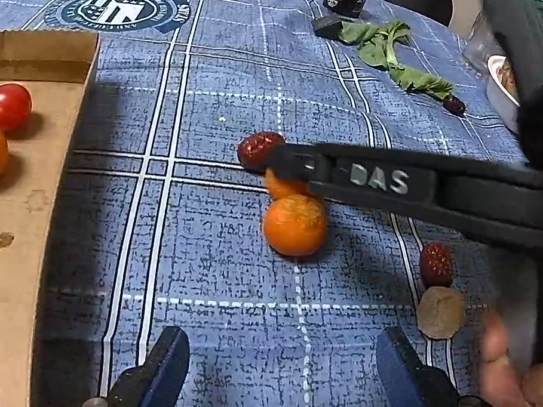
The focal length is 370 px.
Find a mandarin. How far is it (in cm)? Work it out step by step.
Pixel: (293, 221)
Edge pixels: (263, 225), (326, 225)
Apparent span = 326 − 263 = 63 px
True span ≈ 3.1 cm
Depth = focal length × true span ÷ apparent span = 370 × 3.1 ÷ 63 = 18.2 cm
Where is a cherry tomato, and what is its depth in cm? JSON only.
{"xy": [8, 105], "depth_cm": 15.4}
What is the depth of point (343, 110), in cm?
26.7
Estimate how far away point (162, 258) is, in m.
0.166
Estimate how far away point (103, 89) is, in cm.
22.0
